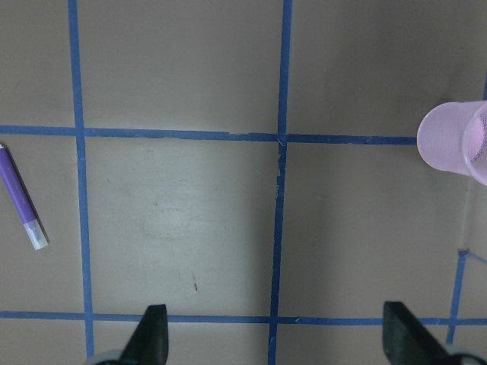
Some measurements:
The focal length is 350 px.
**Question:** In tool terms, how much left/right and up/down until the tool tip points at the purple pen (cm)? Round it.
**Answer:** Left 29 centimeters and up 3 centimeters.

**Question:** How much reach is still needed along the approach axis to get level with the purple pen (cm)? Round it.
**Answer:** 26 centimeters.

